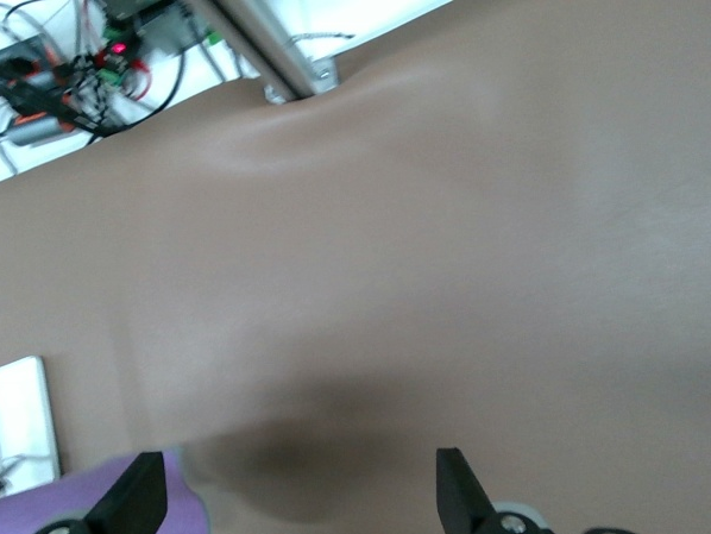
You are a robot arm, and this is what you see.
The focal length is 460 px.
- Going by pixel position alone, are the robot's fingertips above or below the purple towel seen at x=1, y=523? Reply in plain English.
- The robot's fingertips appear above the purple towel seen at x=1, y=523 in the shot.
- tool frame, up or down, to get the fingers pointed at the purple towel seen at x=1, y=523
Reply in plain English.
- In the gripper frame, the vertical direction toward the purple towel seen at x=1, y=523 is down.
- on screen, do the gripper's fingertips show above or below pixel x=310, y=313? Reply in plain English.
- The gripper's fingertips appear below pixel x=310, y=313 in the photo.
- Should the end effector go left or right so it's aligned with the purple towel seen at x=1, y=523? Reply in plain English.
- The side of the gripper that the purple towel seen at x=1, y=523 is on is the left.
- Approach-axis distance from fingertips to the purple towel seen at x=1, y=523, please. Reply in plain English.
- The remaining forward travel before the fingers are even with the purple towel seen at x=1, y=523 is 6.0 in.
